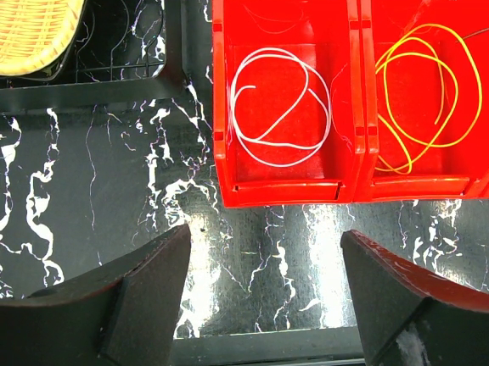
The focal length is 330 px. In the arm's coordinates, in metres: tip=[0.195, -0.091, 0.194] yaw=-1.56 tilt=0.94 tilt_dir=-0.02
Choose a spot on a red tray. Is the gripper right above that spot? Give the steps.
Red tray: at (308, 21)
Going straight down, the gripper lands at: (264, 226)
Gap right in the picture ≈ 0.038 m
Gap up in the picture ≈ 0.187 m
Picture right, in the arm's axes = (cos(yaw), sin(yaw)) = (cos(-1.56), sin(-1.56)) = (0.011, -1.000)
Picture up, in the arm's axes = (-sin(yaw), cos(yaw)) = (1.000, 0.011)
Move = gap right × picture right + gap up × picture up = 0.038 × (0.011, -1.000) + 0.187 × (1.000, 0.011) = (0.187, -0.036) m
Target = tip + move = (0.195, -0.091) + (0.187, -0.036) = (0.382, -0.127) m
Distance to move = √(0.187² + (-0.036)²) = 0.190 m
Lined up (within 0.02 m)? 0.190 ≥ 0.02, so no
